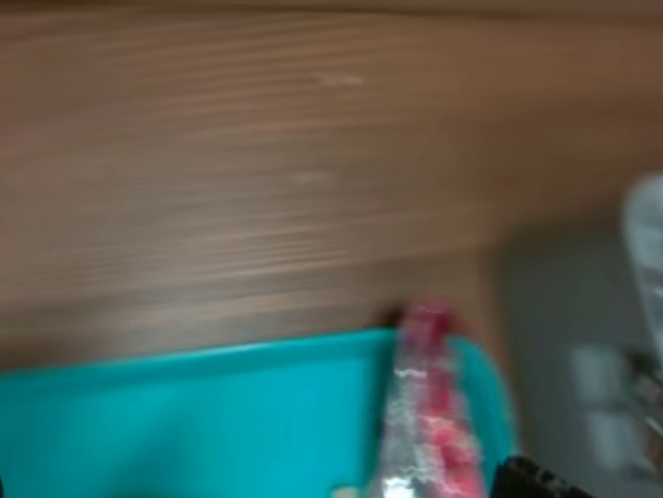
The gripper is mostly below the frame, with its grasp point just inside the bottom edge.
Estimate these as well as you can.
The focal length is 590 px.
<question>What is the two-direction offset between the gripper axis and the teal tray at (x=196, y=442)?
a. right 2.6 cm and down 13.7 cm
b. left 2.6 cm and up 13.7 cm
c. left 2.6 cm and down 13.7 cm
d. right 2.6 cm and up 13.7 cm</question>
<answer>c. left 2.6 cm and down 13.7 cm</answer>
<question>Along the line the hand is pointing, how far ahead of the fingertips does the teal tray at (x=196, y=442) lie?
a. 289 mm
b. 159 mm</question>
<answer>b. 159 mm</answer>
